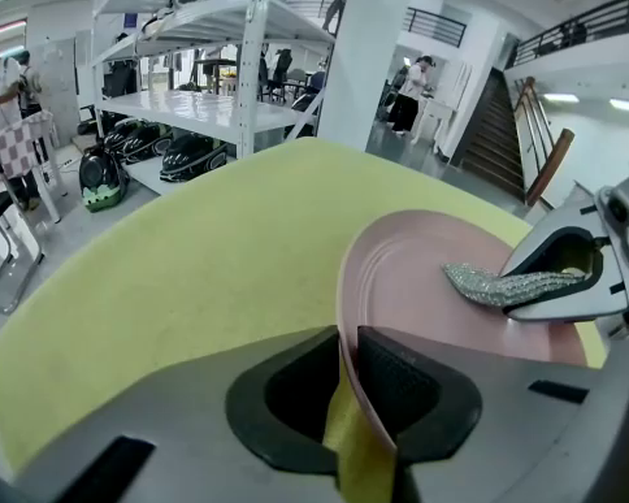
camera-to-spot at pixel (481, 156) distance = 2.0 metres
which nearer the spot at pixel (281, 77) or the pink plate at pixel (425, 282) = The pink plate at pixel (425, 282)
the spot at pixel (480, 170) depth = 2.0 metres
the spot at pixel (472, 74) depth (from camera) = 1.5 metres
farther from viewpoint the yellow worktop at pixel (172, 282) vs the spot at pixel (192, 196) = The spot at pixel (192, 196)
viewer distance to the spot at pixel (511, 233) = 0.3 metres
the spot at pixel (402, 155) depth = 2.0 metres
